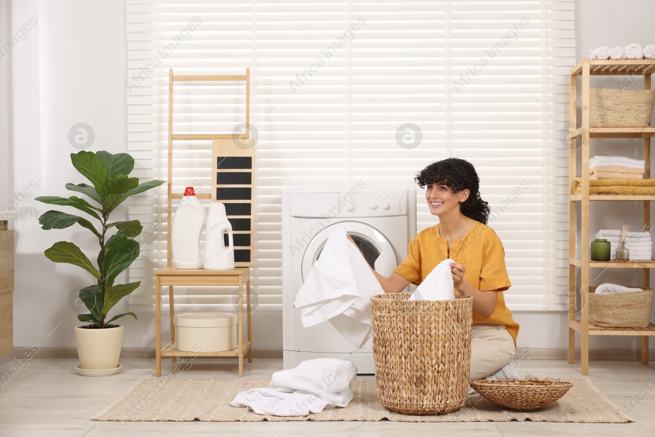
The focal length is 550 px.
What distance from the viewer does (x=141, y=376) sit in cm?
267

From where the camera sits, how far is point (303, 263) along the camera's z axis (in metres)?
2.61

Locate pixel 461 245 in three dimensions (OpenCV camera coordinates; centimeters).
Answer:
(53, 11, 217)

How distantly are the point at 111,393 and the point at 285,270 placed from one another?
3.05 ft

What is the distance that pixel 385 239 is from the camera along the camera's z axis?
2.59 m

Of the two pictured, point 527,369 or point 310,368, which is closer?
point 310,368

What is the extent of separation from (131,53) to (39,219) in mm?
1038

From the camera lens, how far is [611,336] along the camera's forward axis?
302 cm

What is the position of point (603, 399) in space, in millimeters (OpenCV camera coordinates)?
(1108, 725, 2205)

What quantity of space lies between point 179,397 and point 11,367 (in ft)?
3.98

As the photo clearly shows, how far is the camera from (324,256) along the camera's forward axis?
2.15 meters

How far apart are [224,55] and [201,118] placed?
0.37 meters

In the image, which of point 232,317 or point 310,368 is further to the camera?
point 232,317

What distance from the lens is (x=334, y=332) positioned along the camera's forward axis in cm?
260

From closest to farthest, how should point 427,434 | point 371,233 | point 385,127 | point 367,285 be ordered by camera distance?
point 427,434
point 367,285
point 371,233
point 385,127

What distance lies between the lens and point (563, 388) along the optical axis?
1.99 metres

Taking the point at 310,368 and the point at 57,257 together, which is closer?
the point at 310,368

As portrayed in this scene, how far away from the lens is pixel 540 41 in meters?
3.04

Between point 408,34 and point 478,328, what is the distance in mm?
1720

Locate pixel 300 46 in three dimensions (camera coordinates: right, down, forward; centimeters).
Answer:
(-15, -96, 308)

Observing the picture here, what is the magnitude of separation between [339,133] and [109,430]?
1.88 m

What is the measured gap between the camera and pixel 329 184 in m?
3.10

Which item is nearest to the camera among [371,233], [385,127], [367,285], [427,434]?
[427,434]
